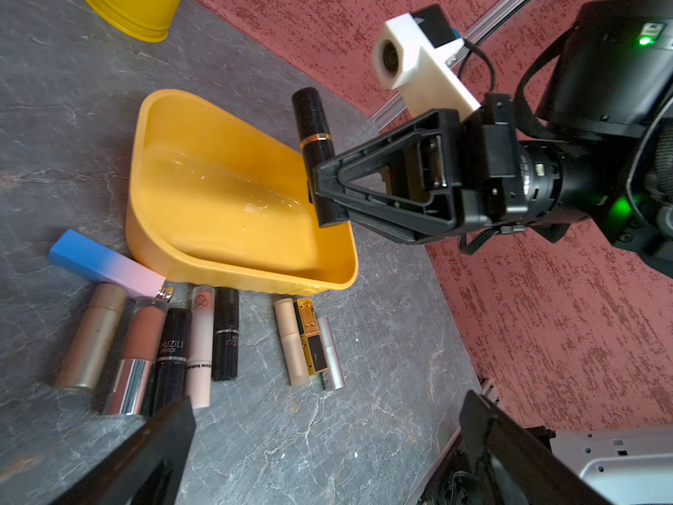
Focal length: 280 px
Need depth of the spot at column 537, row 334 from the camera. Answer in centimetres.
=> about 65.3 cm
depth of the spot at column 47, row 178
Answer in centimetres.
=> about 20.9 cm
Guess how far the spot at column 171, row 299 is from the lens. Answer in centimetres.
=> about 22.8 cm
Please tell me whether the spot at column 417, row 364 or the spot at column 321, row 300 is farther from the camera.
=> the spot at column 417, row 364
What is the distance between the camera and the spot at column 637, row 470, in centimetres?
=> about 28.8 cm
